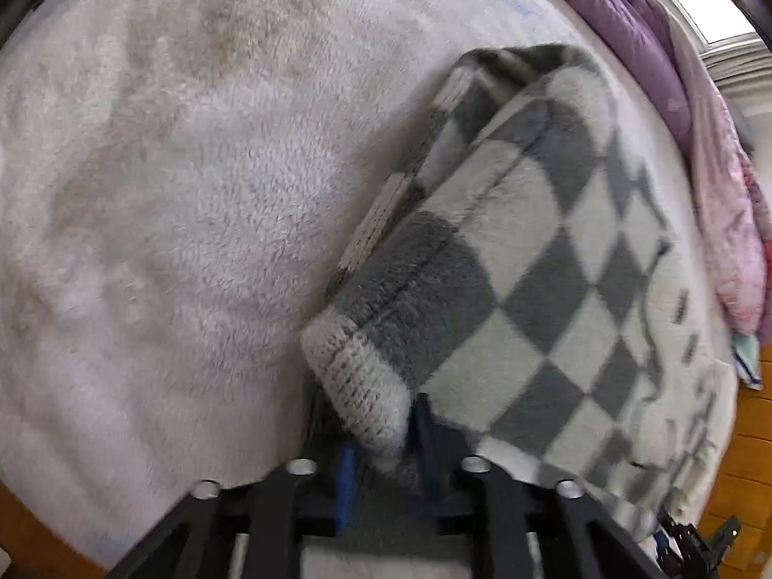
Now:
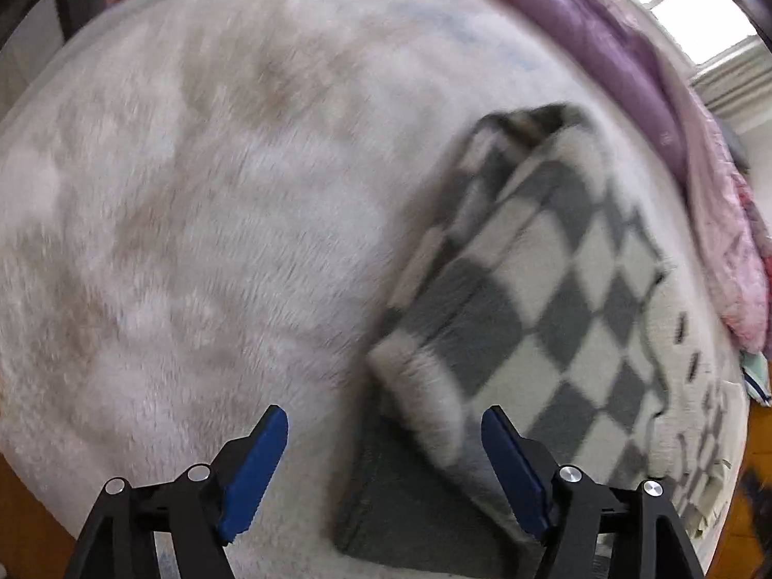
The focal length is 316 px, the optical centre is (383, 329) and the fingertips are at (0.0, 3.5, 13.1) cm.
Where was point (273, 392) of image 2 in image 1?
[207, 369]
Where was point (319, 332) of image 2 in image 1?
[255, 300]
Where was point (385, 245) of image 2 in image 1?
[338, 194]
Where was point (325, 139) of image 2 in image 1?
[274, 78]
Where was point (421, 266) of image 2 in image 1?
[381, 216]
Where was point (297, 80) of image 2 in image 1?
[248, 18]
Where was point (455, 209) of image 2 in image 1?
[427, 150]
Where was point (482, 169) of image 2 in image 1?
[460, 106]
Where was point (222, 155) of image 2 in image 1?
[156, 107]
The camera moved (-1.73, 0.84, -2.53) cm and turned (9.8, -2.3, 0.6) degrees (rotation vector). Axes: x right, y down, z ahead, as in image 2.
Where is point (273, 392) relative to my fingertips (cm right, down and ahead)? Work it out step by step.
Match in image 1: (207, 369)
Lens distortion: too large to triangulate
Depth by eye ≈ 14.2 cm
Right of the camera ≈ -5.2 cm
Down from the camera ≈ 3.0 cm
From the fingertips = (right, down, depth) - fingertips = (-5.2, 3.0, 14.2) - (0.0, 3.5, 13.1) = (-5.2, -0.5, 1.1) cm
Would the fingertips close on that exact spot? no
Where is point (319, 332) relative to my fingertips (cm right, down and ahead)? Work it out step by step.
Match in image 1: (255, 300)
Lens distortion: too large to triangulate
Depth by eye ≈ 15.1 cm
Right of the camera = (x - centre x) × depth / focal length = (319 - 383) × 15.1 / 316 = -3.1 cm
Down from the camera = (y - centre y) × depth / focal length = (332 - 329) × 15.1 / 316 = 0.1 cm
From the fingertips = (right, down, depth) - fingertips = (-3.1, 0.1, 15.1) - (0.0, 3.5, 13.1) = (-3.1, -3.4, 2.0) cm
Would the fingertips close on that exact spot? no
